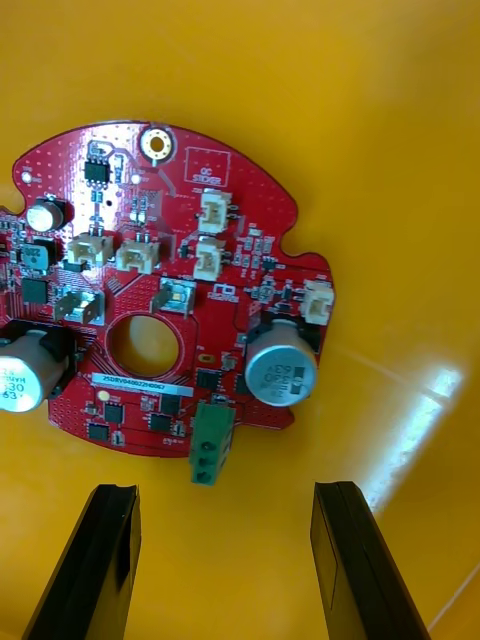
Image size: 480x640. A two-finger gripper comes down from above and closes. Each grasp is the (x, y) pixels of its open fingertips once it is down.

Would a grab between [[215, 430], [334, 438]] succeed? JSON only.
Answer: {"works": false, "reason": "misses"}

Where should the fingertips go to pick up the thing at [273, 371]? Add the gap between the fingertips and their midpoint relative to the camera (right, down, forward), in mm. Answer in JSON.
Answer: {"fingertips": [[218, 339], [350, 346]], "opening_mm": 32, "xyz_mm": [13, 8, 96]}

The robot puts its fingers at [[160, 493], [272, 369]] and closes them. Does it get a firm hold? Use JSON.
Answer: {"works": false, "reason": "blocked"}

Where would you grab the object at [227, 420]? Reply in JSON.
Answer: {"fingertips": [[154, 427], [270, 438]]}

